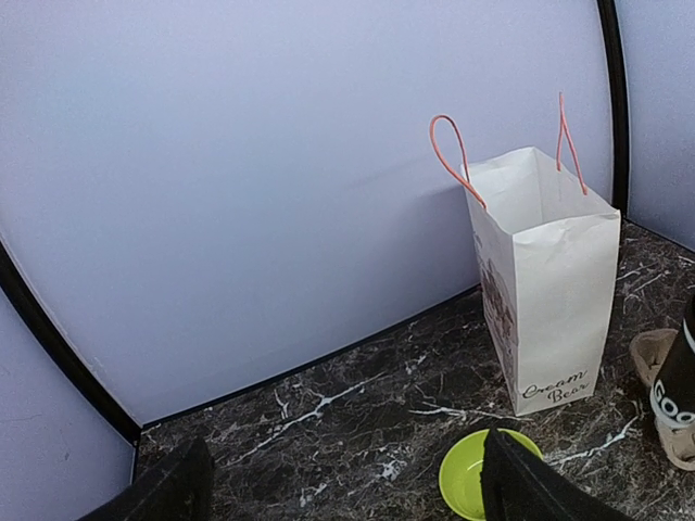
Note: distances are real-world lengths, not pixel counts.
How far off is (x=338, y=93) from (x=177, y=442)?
0.605 m

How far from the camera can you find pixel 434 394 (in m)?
0.492

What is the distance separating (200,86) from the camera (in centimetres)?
42.7

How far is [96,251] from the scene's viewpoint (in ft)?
1.539

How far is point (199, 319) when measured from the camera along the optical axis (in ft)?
1.834

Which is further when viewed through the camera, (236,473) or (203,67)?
(236,473)

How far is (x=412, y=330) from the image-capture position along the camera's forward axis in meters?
0.621

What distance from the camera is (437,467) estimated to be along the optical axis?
39.5 centimetres

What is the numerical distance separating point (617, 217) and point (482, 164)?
0.730ft

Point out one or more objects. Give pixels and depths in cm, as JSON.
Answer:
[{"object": "open-topped bag", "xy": [547, 282], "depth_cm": 30.8}]

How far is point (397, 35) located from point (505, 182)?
0.262 metres

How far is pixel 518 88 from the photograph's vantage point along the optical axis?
0.551m

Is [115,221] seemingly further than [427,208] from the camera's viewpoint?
No

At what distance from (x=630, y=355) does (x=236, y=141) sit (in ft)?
2.081

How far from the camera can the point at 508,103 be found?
1.826 feet

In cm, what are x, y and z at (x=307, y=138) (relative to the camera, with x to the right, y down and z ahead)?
(-4.2, -17.1, 49.7)

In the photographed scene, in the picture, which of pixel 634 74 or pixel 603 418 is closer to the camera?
pixel 603 418

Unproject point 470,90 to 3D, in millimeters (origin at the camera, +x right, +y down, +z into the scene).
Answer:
(213, -276, 531)
